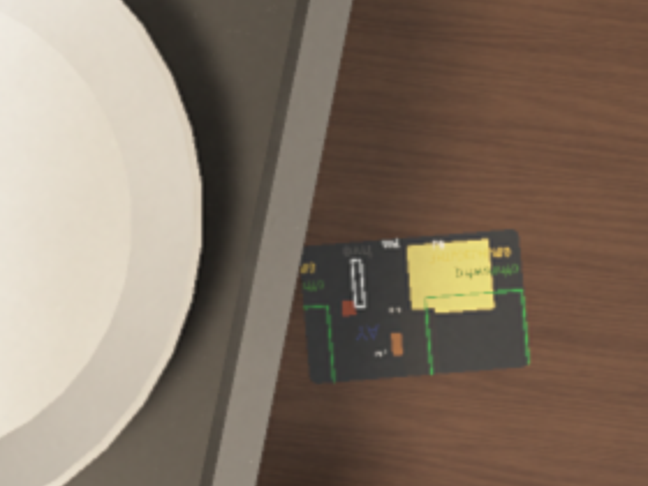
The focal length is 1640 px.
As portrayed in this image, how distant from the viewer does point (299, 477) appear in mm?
639

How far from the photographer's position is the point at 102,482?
62.9cm

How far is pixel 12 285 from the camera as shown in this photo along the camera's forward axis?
2.060ft

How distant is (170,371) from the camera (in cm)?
63.5

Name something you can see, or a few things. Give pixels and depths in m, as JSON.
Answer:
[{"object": "card", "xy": [415, 306], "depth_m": 0.646}]

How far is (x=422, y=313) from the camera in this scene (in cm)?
64.6
